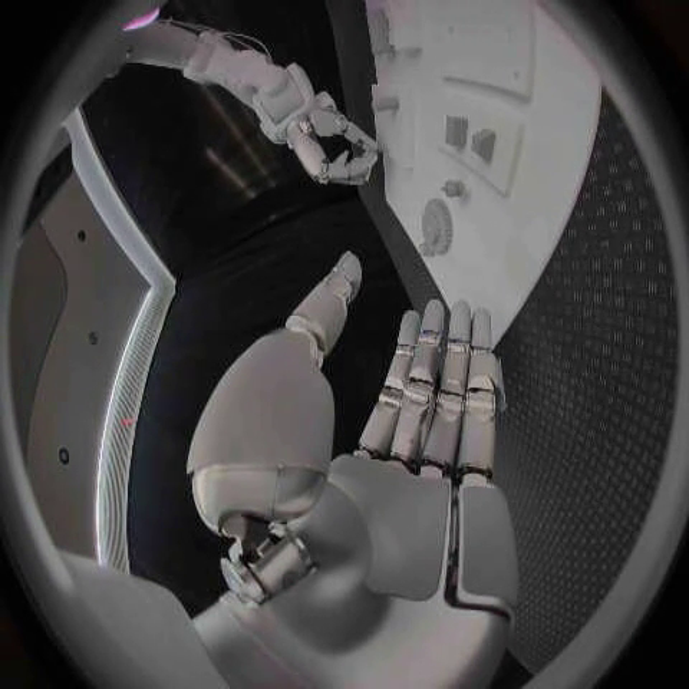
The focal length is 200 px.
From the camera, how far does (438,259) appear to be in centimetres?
26.1

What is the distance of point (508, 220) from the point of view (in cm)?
11.7

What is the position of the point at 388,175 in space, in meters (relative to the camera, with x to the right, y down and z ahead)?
(0.084, -0.280, 0.345)

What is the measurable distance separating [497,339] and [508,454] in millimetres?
118

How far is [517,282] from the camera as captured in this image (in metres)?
0.128

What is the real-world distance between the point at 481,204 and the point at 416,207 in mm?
154

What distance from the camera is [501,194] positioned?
0.115 meters

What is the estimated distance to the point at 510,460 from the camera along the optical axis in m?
0.170

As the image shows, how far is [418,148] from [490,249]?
15.4cm

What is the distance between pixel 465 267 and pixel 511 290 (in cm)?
7.2

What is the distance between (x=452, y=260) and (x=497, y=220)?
95 mm

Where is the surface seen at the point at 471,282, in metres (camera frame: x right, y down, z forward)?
(0.144, -0.057, 0.196)

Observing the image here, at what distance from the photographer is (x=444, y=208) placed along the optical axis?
19.6cm

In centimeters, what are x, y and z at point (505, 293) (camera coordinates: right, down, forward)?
(14.9, -3.7, 14.5)

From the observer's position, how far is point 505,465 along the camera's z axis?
18.0 centimetres

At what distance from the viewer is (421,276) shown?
1.176 ft

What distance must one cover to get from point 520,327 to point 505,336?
0.024m

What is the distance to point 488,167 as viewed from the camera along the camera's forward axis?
0.359 feet
